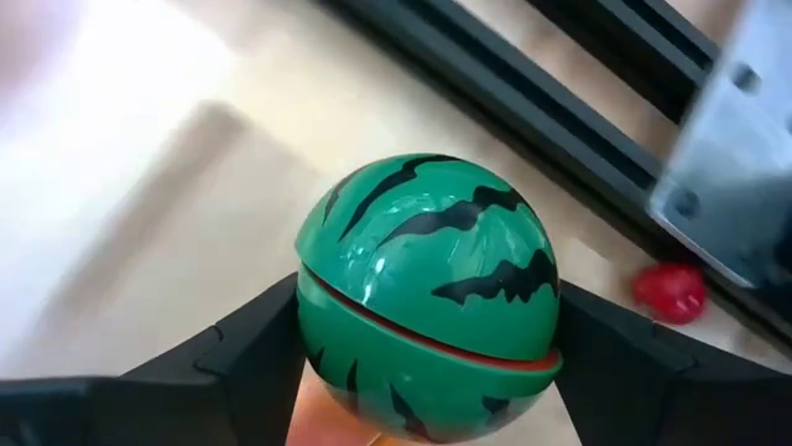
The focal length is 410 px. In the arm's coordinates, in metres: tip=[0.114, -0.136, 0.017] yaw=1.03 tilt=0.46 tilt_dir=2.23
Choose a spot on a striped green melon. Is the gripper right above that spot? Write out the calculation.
Striped green melon: at (427, 299)
Where the gripper would land: (433, 289)
Gap right in the image ~ -0.011 m
Gap up in the image ~ 0.003 m
Image right, in the arm's axes = (cos(yaw), sin(yaw)) = (cos(1.03), sin(1.03)) = (0.515, 0.857)
Image up, in the arm's axes = (-sin(yaw), cos(yaw)) = (-0.857, 0.515)
Move = gap right * image right + gap up * image up = -0.011 * (0.515, 0.857) + 0.003 * (-0.857, 0.515) = (-0.008, -0.008) m
Goal = tip + move = (0.114, -0.136) + (-0.008, -0.008) = (0.106, -0.144) m
Length of the move = sqrt((-0.008)**2 + (-0.008)**2) = 0.011 m
Lined up (within 0.02 m)? 0.011 < 0.02, so yes
